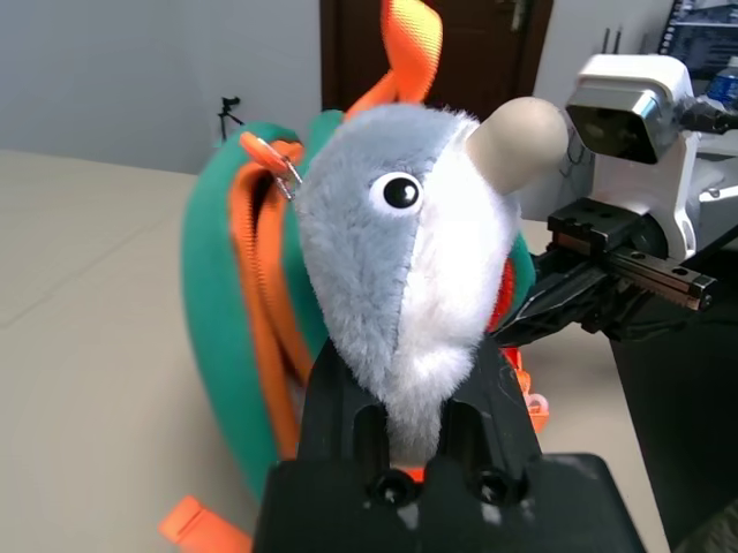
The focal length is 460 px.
Roughly how much farther back than the point at column 460, row 436 is the point at column 238, row 254 (centimeters)?
7.3 centimetres.
Is the point at column 459, row 430 less than 6 centimetres out from the lens? Answer yes or no.
No.
As seen in the photo, which lies farther from the camera: the point at column 437, row 239 or the point at column 221, row 454?
The point at column 221, row 454.
Which of the two, the point at column 574, row 60 or the point at column 608, row 173, is further from the camera?
The point at column 574, row 60.
What's the straight distance from the point at column 574, row 60 over to the point at column 459, row 430 (centimeters)?
222.4 centimetres.
